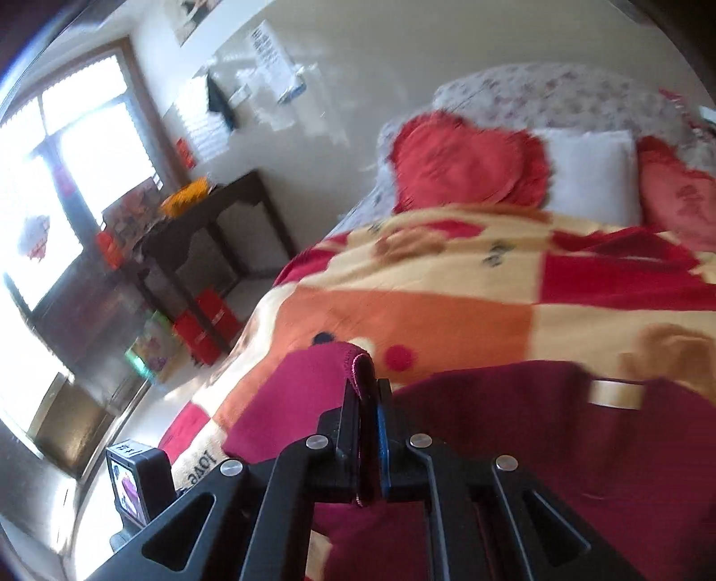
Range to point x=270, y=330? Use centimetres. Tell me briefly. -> Estimated at 41.1 centimeters.
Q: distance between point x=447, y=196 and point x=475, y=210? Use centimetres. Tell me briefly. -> Around 21.5 centimeters.
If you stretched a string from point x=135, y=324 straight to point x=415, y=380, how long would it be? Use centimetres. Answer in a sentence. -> I get 225.5 centimeters.
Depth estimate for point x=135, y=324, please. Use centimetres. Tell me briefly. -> About 161.9 centimeters.
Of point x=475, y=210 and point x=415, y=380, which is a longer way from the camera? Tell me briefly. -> Point x=475, y=210, by depth.
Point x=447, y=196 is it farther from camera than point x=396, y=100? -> No.
